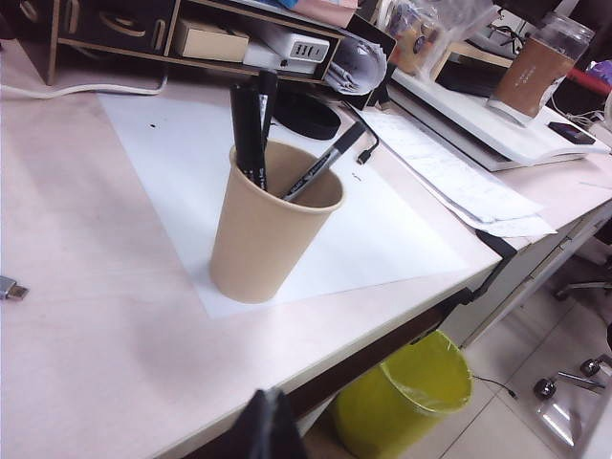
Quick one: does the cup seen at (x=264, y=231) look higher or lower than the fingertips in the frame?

higher

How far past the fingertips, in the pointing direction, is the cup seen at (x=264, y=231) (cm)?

15.1

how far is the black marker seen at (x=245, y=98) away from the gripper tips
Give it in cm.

16.9

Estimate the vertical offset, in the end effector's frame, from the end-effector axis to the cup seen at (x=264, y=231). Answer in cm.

4.1 down

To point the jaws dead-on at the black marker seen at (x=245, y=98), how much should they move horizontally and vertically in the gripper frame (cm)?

2.8 to the left, 3.1 up

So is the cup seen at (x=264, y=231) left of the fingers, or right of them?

left

